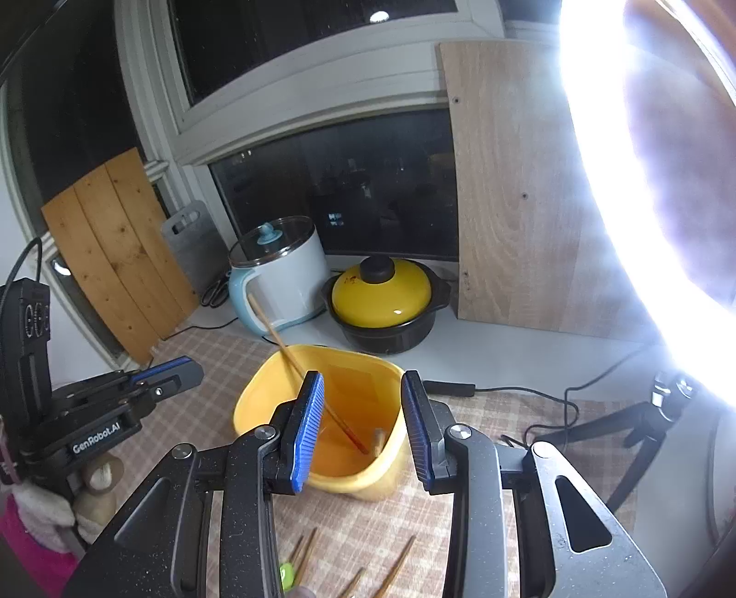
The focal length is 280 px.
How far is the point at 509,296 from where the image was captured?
37.7cm

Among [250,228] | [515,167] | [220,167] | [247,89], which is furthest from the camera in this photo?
[250,228]

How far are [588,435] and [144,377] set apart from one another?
36.2 cm

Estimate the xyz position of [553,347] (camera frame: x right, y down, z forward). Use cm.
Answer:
(28.6, 6.3, 35.3)

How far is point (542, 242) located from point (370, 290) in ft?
0.802

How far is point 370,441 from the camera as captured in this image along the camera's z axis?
0.995 feet

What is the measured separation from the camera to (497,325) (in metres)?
0.413

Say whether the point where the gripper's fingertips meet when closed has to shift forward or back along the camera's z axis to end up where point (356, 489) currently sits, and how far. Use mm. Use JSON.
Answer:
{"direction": "forward", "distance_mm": 32}

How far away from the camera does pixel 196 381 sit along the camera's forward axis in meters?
0.170

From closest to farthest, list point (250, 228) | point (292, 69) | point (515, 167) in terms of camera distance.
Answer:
point (515, 167)
point (292, 69)
point (250, 228)

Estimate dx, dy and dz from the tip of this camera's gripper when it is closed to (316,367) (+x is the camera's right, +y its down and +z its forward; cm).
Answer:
(-4.7, 2.4, 14.2)

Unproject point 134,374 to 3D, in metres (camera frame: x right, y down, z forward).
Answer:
(-0.160, 0.048, 0.147)

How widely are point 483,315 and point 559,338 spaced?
133 millimetres

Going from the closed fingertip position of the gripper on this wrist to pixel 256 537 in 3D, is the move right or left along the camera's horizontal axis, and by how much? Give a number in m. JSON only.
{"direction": "left", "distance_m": 0.023}

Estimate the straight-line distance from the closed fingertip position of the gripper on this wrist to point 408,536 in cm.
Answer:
22.4

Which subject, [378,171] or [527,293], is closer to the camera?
[527,293]

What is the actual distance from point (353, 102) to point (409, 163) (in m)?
0.143

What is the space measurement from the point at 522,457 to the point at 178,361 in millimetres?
203

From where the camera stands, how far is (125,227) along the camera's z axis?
44.1 cm

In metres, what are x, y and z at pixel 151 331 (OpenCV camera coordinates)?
(-0.498, 0.060, 0.529)

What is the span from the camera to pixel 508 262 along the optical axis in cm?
35.1

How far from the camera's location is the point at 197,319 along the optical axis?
1.980 feet

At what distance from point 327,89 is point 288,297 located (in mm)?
345

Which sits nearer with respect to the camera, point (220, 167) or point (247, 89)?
point (247, 89)

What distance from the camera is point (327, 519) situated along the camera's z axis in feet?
0.806

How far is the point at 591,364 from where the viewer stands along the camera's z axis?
308 millimetres

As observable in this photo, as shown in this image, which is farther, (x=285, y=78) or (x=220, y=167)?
(x=220, y=167)
